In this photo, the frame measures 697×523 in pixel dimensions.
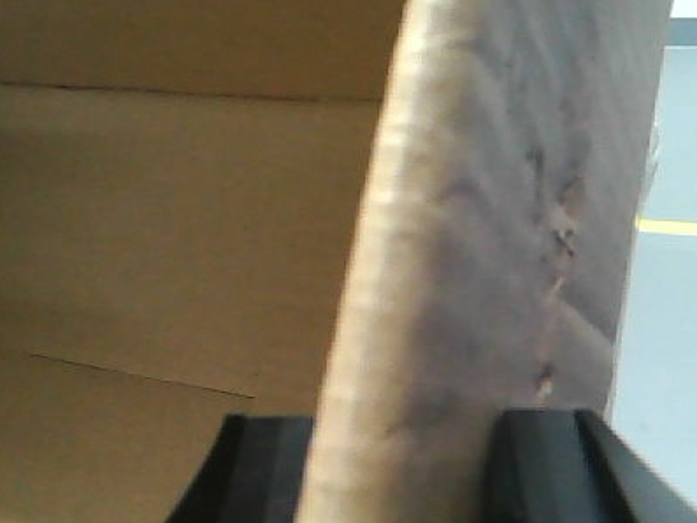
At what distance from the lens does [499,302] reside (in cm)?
10.5

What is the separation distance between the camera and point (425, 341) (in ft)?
0.28

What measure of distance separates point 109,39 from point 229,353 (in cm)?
13.3

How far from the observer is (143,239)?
0.39m

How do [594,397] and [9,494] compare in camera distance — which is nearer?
[594,397]

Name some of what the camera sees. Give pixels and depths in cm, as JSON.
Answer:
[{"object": "box", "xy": [524, 137], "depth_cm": 11.0}]

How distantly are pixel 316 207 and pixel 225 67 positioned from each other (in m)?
0.07

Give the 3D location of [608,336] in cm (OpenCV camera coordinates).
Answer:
(5.5, 1.6, 18.4)

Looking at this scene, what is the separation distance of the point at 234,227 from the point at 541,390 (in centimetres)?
25.6

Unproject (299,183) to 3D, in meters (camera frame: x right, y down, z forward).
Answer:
(-0.020, -0.033, 0.365)

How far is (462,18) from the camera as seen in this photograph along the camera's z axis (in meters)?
0.09

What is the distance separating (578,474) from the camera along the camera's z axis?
95 millimetres

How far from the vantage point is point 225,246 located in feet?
1.22

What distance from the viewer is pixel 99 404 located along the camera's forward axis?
1.250 feet

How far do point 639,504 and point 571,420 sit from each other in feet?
0.06

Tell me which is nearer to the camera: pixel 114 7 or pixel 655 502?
pixel 655 502

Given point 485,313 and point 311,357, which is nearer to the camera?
point 485,313

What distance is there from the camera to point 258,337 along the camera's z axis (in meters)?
0.36
